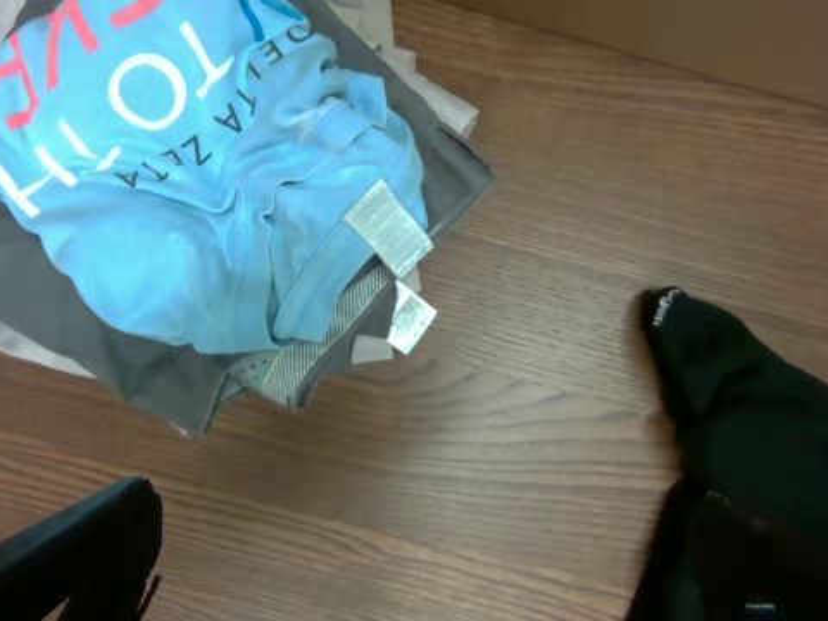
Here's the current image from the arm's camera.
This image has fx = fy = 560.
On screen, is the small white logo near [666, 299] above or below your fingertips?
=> In the image, the small white logo near [666, 299] is above the fingertips.
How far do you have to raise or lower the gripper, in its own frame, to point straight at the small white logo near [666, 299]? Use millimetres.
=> Go 81 mm down.
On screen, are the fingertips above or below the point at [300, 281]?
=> The fingertips appear below the point at [300, 281] in the image.
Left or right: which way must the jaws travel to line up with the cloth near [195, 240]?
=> Left for the cloth near [195, 240].
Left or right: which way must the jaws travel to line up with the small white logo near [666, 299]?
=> Right for the small white logo near [666, 299].
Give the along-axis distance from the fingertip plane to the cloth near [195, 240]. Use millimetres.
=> About 196 mm, forward only.
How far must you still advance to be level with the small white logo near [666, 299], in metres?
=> The small white logo near [666, 299]: 0.260 m.
